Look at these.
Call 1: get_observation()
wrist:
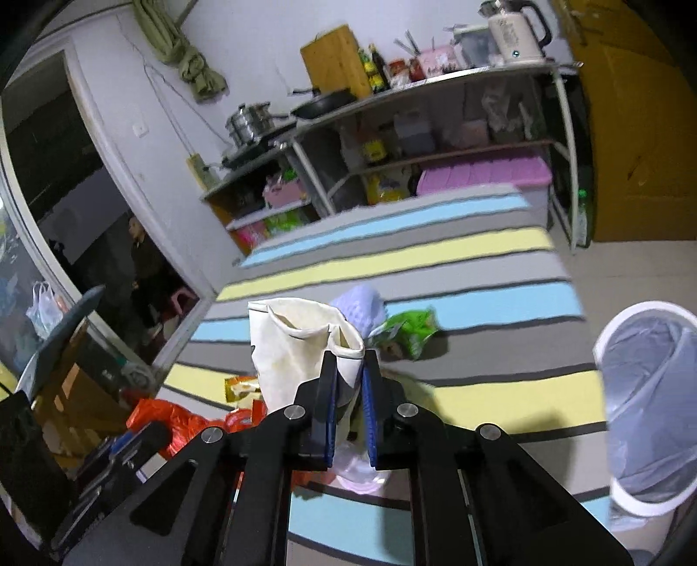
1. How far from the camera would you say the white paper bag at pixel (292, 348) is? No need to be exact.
Roughly 133mm.
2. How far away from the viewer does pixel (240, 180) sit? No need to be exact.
Roughly 1329mm.
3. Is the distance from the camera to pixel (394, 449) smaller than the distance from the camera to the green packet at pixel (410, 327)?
Yes.
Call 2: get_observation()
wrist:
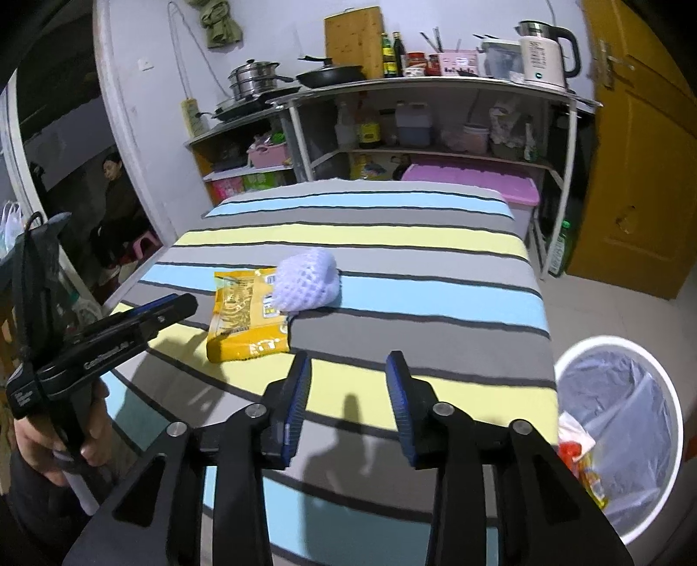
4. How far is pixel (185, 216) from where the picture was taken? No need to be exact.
Roughly 1274mm.
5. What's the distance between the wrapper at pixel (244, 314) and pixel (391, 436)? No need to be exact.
Roughly 180mm.
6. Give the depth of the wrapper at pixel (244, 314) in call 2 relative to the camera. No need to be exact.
Roughly 255mm.
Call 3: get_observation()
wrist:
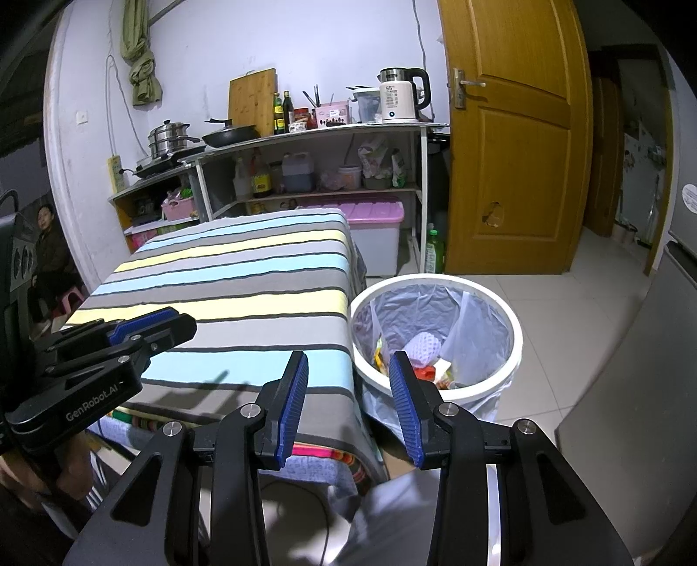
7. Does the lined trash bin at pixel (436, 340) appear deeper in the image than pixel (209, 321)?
Yes.
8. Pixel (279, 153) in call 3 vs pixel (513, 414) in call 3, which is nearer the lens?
Pixel (513, 414) in call 3.
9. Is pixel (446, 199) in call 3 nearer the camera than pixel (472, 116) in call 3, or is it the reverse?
Pixel (472, 116) in call 3.
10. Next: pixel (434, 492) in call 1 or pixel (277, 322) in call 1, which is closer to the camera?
Pixel (434, 492) in call 1.
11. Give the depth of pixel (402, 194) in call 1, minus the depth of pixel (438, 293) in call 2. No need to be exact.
1021mm.
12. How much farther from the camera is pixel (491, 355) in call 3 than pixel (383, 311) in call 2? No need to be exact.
111mm.
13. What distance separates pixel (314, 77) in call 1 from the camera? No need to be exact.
Roughly 1015mm.
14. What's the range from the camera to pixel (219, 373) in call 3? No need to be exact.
Roughly 235mm.
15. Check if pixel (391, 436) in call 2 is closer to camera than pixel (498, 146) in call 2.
Yes.
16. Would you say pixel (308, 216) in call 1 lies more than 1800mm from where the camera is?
No.
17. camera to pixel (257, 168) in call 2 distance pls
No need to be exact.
Roughly 1091mm.
